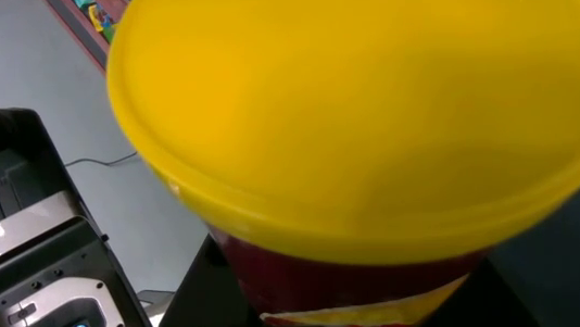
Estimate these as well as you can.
### Which is the more distant of the spot at pixel x=61, y=325 and the spot at pixel x=23, y=38? Reply in plain English.
The farther one is the spot at pixel x=23, y=38.

### Which is the more distant of the spot at pixel x=84, y=288 and the spot at pixel x=65, y=49? Reply in plain English.
The farther one is the spot at pixel x=65, y=49.

### Which is the more distant of the spot at pixel x=546, y=315 and the spot at pixel x=48, y=217? Reply in plain English.
The farther one is the spot at pixel x=48, y=217.

### If I drew a straight line from the spot at pixel x=48, y=217 to the spot at pixel x=55, y=103, how long would it be? Reply in plain English.
I'd say 138.2 centimeters.

